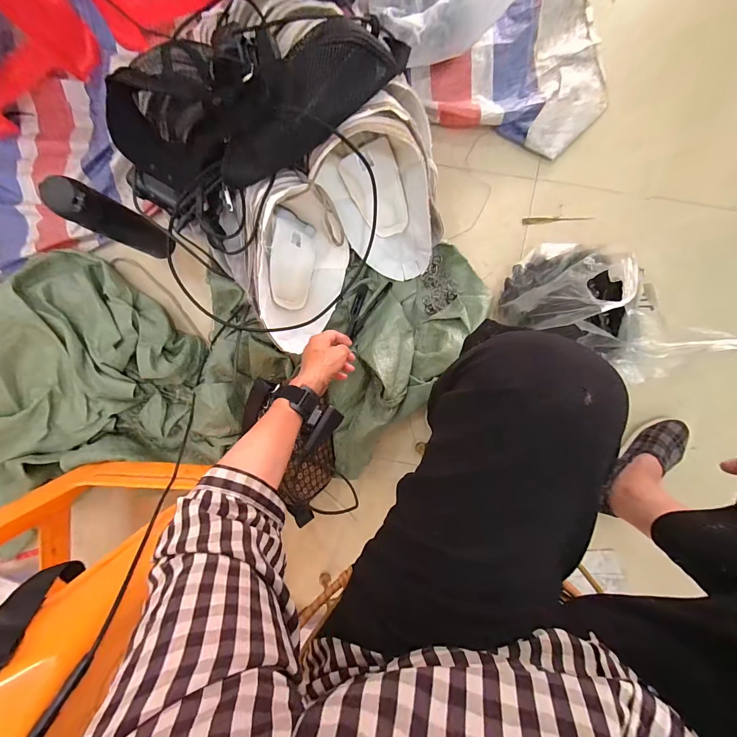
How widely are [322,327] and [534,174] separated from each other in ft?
1.683

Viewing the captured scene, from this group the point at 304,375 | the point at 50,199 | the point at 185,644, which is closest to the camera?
the point at 185,644

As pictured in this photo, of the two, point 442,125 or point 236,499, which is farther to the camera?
point 442,125

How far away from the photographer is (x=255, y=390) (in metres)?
0.549

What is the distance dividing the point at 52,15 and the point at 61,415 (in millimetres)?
763

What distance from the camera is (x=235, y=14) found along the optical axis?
1.734 feet

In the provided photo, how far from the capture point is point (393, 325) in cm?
60.9

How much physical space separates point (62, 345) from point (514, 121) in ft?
3.148

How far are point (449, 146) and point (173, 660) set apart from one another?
0.813 m

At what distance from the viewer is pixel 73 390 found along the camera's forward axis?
66.5 cm

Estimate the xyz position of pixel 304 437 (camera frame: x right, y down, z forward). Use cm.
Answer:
(-8.3, 9.0, 42.9)

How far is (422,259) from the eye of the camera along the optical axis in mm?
622

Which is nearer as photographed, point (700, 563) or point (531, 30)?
point (700, 563)

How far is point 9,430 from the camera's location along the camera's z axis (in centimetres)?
69.8

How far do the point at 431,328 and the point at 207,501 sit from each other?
47.5cm

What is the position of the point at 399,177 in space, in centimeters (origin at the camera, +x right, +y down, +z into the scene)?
(5.2, -31.8, 55.2)

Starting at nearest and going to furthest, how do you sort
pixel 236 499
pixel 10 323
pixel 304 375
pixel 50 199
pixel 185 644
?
pixel 185 644, pixel 236 499, pixel 304 375, pixel 50 199, pixel 10 323

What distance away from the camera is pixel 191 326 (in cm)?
71.3

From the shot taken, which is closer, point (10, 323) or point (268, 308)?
point (268, 308)

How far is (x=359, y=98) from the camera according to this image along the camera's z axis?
0.463 metres

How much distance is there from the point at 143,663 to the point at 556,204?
82.6 cm

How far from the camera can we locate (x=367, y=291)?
2.110 feet

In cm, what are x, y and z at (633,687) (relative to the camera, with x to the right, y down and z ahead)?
(15.7, 18.8, 19.6)
